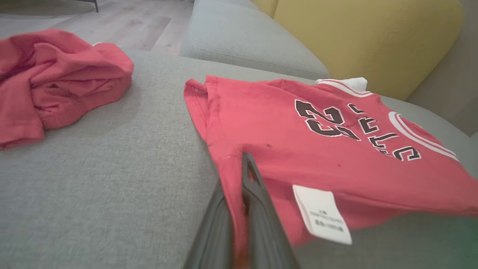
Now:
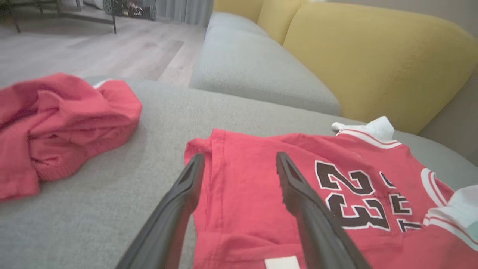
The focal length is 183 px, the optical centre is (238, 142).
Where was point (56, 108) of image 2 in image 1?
[53, 60]
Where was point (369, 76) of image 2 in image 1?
[358, 44]
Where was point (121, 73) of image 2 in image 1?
hidden
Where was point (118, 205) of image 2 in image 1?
[119, 146]
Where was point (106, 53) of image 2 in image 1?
[90, 32]
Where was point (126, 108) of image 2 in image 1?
[120, 63]
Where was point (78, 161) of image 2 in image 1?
[77, 111]
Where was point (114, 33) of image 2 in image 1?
[96, 11]
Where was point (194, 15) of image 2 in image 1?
out of view
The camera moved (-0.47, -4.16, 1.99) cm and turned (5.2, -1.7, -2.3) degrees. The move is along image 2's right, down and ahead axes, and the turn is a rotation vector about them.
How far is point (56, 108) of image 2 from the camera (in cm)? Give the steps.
In image 1: (53, 60)
Lens distortion: too large to triangulate
Estimated depth ≈ 16.9 cm
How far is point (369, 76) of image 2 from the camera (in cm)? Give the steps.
In image 1: (358, 44)
Lens distortion: small
With the camera's turn undone = (358, 44) rotated by (-5.2, 1.7, 2.3) degrees = (364, 68)
Disparity in y = 68 − 76 = -8 px, too small to triangulate
Estimated depth ≈ 63.5 cm
